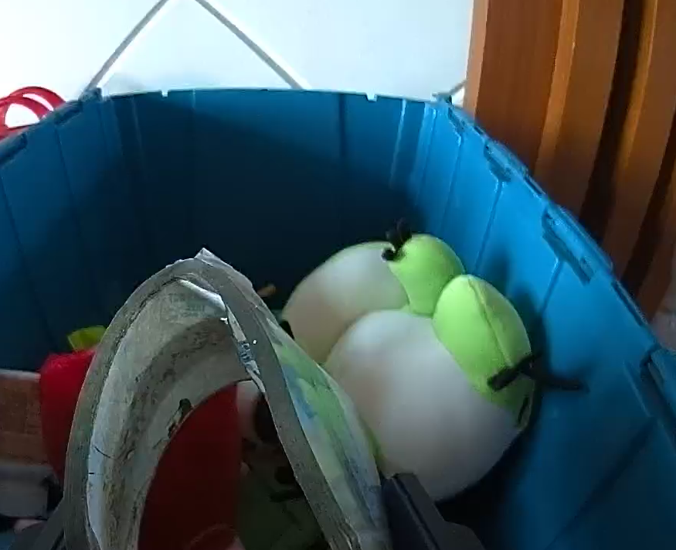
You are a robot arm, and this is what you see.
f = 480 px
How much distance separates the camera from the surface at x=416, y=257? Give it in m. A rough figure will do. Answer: I'd estimate 0.26 m.
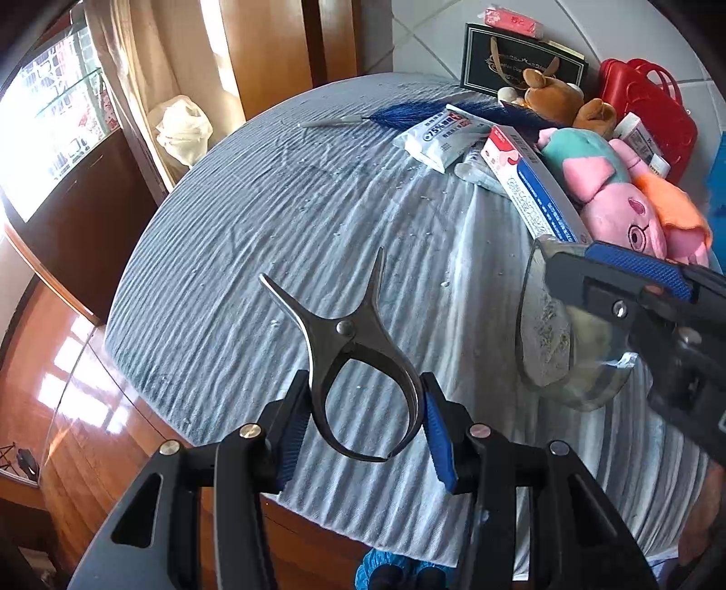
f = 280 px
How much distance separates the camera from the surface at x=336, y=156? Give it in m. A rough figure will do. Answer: I'd estimate 0.27 m.
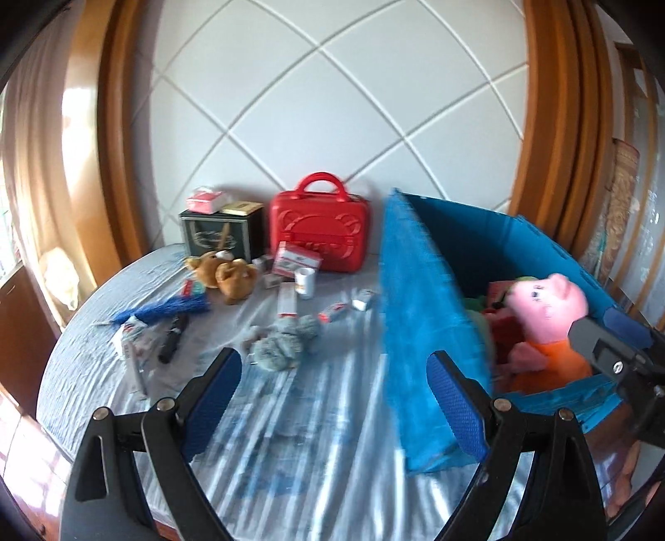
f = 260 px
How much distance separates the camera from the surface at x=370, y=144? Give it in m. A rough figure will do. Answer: I'd estimate 0.72 m.
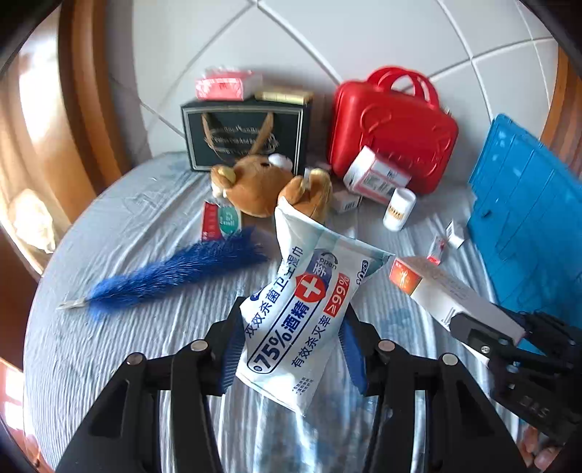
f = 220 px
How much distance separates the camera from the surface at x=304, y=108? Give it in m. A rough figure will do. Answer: I'd estimate 0.36 m.
